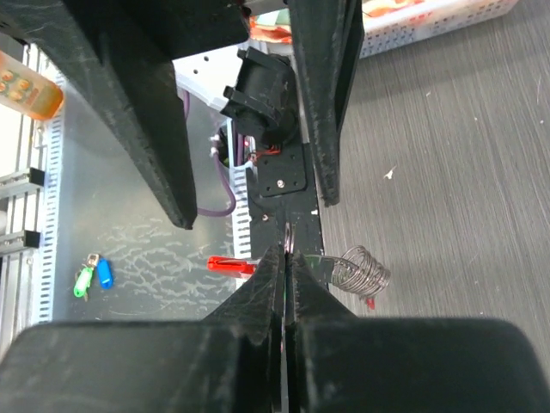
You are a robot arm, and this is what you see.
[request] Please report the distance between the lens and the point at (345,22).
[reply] 4.4 in
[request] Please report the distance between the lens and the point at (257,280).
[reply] 4.2 in
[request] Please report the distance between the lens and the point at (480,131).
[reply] 17.8 in
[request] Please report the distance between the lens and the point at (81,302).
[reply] 23.8 in
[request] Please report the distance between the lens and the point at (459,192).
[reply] 17.5 in
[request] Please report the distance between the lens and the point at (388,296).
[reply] 17.6 in
